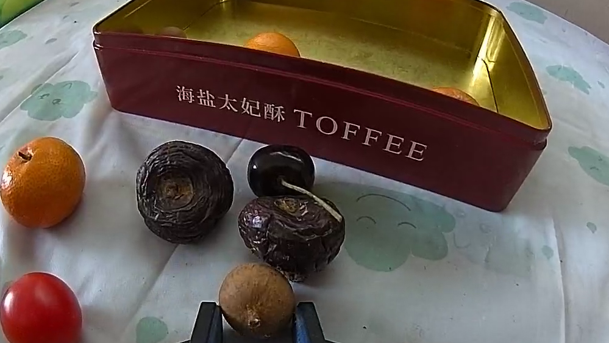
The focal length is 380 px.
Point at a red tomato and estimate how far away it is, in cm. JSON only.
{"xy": [40, 315], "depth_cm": 10.6}
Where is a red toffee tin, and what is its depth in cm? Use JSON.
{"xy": [319, 122], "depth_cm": 16.1}
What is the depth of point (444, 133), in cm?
13.9
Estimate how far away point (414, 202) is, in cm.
16.1
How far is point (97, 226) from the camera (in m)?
0.154
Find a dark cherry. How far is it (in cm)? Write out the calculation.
Location: (281, 169)
Edges: (247, 170), (314, 170)
Apparent size = 314 − 247 = 67 px
True size ≈ 2.7 cm
Depth = focal length × true size ÷ apparent size = 380 × 2.7 ÷ 67 = 15.3 cm
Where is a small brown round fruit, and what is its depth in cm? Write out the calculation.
Location: (256, 309)
Edges: (218, 295), (295, 304)
Apparent size = √((295 − 218)² + (304 − 295)²) = 78 px
True size ≈ 2.5 cm
Depth = focal length × true size ÷ apparent size = 380 × 2.5 ÷ 78 = 12.2 cm
